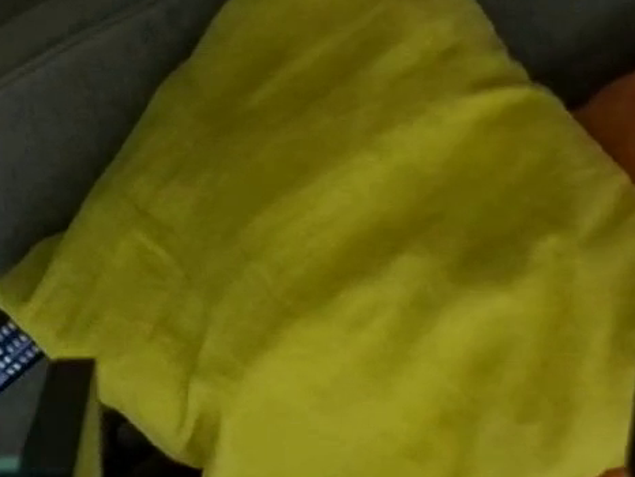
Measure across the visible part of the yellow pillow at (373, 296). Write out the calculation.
Physical span ≈ 35.1 cm
Opposite edges: (180, 463), (576, 121)
Span in pixels = sqrt((576 - 180)^2 + (463 - 121)^2) = 523 px
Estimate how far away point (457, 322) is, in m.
0.589
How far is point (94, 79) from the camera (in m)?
0.762
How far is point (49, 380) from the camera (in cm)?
14.7
